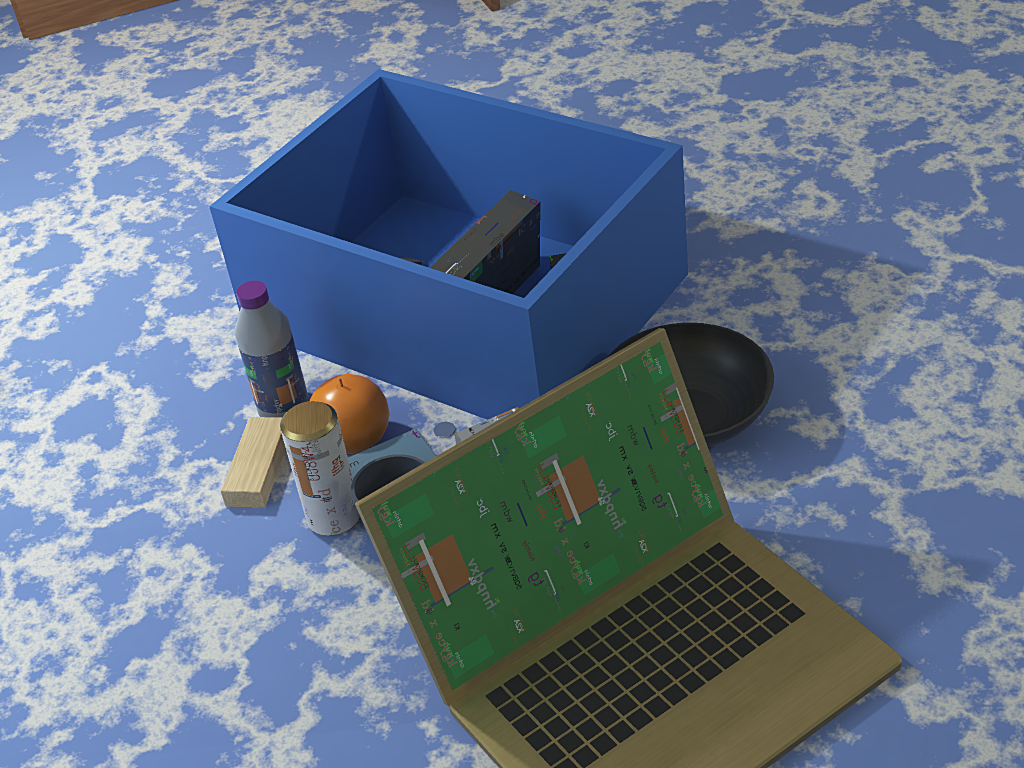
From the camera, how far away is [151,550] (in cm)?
151.7

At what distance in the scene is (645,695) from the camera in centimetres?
131.0

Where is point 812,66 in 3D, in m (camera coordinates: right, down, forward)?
(0.392, -0.414, 2.046)

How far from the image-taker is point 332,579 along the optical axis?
1.463m

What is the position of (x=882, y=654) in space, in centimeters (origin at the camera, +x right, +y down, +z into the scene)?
(31.1, 22.7, 131.6)

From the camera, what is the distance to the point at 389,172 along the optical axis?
6.174 ft

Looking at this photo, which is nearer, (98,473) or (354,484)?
(354,484)

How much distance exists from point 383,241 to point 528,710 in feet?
2.353

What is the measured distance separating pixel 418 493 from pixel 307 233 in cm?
40.8

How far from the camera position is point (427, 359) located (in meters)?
1.598

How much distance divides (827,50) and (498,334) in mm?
811

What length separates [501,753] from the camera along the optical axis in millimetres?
1283

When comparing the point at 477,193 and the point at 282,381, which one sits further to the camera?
the point at 477,193

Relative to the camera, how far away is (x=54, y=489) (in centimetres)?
159.7

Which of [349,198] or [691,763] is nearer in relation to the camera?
[691,763]

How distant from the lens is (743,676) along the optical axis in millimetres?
1314

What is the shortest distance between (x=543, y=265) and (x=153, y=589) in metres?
0.584
